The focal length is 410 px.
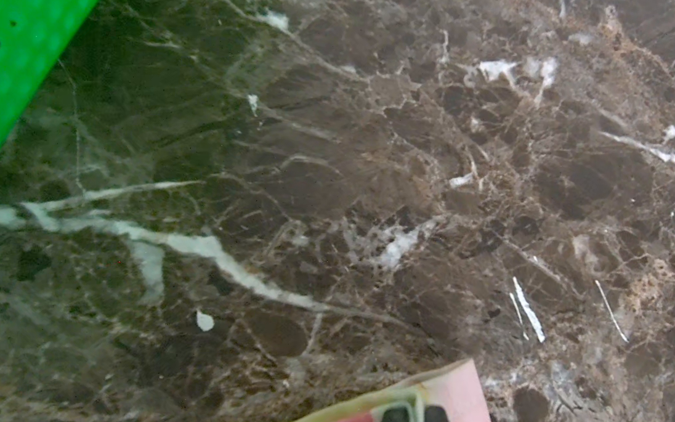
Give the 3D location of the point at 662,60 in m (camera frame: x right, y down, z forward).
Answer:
(0.179, -0.078, 0.197)

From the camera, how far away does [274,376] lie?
0.142m

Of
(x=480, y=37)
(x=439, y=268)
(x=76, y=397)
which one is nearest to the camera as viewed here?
(x=76, y=397)

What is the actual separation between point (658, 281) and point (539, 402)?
83mm

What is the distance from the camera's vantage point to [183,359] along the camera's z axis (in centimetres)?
13.9

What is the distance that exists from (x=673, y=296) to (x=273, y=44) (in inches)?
8.07

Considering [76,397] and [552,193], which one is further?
[552,193]

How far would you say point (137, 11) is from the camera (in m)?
0.159

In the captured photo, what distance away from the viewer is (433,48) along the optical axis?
175 mm

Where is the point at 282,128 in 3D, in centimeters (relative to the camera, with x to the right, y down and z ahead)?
(-1.8, -2.9, 15.8)

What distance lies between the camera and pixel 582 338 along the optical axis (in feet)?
0.523

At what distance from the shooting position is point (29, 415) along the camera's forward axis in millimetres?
132

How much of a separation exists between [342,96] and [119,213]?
84 mm

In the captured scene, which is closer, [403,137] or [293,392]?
[293,392]

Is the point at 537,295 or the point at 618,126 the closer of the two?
the point at 537,295

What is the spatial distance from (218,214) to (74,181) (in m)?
0.043

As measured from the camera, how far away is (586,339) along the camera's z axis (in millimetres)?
159

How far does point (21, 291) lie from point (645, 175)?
0.247 metres

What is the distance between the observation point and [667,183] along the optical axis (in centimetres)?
18.2

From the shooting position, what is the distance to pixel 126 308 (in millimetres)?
140

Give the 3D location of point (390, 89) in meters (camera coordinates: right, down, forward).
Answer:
(0.023, -0.047, 0.168)

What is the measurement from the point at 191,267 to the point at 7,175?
0.188ft

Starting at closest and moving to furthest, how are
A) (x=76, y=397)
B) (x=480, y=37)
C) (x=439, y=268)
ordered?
(x=76, y=397) → (x=439, y=268) → (x=480, y=37)
